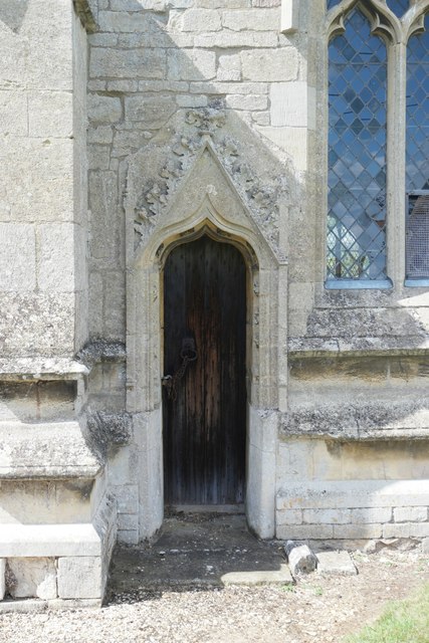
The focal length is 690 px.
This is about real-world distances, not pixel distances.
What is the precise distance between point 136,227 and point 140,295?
536mm

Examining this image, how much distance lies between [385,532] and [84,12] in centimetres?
456

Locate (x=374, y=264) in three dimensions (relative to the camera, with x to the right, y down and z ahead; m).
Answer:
(1.37, -0.49, 5.91)

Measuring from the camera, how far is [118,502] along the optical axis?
549 cm

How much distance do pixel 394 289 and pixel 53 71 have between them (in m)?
3.16

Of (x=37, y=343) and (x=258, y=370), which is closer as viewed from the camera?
(x=37, y=343)

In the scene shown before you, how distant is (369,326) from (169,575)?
8.19ft

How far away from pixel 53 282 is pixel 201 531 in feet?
8.38

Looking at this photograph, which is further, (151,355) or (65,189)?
(151,355)

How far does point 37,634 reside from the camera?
422cm

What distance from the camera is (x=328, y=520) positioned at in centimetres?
548

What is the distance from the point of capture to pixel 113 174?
5.44m

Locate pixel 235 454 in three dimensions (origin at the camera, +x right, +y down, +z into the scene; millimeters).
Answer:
(195, 1228, 6348)

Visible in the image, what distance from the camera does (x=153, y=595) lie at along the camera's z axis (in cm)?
474

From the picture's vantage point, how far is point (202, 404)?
6.31m

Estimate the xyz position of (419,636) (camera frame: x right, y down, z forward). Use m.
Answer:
(1.17, 1.80, 3.92)

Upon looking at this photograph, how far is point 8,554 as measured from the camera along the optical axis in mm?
4500

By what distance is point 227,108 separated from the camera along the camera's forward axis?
5445 millimetres

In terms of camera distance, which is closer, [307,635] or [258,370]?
[307,635]

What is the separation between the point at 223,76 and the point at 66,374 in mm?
2654

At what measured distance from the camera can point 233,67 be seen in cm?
543
